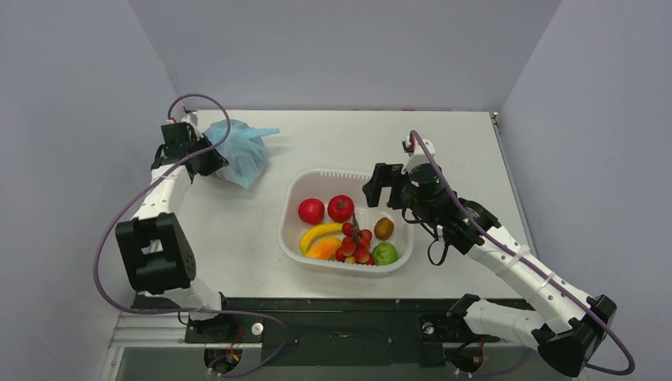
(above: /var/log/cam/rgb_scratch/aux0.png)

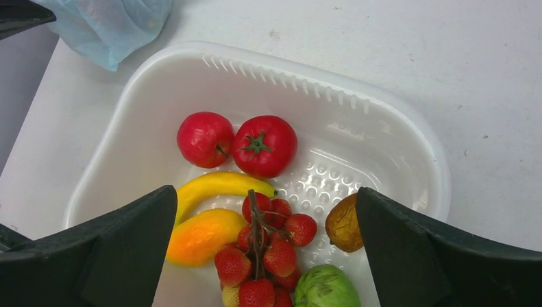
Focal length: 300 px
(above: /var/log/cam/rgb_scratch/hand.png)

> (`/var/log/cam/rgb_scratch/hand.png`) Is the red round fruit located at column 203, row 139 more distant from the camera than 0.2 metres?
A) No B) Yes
B)
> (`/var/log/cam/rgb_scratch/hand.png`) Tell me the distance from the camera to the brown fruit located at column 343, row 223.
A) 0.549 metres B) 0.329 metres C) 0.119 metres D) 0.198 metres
B)
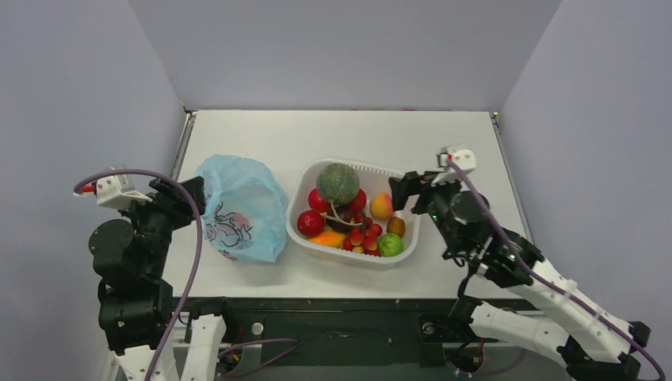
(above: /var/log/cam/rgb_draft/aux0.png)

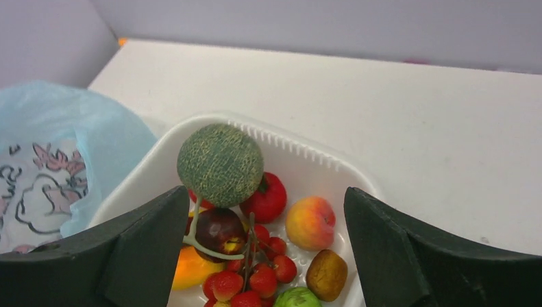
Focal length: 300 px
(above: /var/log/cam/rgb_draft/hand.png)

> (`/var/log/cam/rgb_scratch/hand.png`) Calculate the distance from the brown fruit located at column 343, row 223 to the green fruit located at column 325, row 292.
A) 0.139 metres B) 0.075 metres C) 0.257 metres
B)
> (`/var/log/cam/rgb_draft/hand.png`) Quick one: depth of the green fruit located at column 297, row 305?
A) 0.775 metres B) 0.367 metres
B)
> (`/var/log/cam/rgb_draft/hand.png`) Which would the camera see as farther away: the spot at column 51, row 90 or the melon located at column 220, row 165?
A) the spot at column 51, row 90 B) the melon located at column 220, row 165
A)
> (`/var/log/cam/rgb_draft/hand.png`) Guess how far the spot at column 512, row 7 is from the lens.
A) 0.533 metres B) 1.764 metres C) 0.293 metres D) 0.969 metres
A)
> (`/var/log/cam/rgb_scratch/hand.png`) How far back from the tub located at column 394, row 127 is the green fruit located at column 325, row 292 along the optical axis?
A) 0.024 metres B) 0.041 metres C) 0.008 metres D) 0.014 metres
B)
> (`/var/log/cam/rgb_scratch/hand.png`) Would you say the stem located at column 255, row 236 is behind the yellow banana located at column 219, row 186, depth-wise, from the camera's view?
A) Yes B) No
B)
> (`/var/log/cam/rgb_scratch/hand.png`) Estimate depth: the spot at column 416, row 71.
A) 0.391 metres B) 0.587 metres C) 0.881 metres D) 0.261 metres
A)
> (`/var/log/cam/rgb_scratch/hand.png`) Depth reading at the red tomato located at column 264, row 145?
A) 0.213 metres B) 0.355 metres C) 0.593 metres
B)
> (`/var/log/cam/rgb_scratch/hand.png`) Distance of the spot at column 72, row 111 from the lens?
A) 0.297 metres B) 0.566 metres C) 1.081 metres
B)
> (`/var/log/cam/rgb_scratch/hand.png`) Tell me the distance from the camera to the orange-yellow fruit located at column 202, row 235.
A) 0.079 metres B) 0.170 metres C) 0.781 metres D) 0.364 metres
D)
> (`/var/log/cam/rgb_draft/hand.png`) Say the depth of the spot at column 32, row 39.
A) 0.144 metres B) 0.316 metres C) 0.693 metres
C)
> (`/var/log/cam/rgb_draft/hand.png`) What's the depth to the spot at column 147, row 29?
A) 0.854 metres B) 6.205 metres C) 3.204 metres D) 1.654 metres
A)
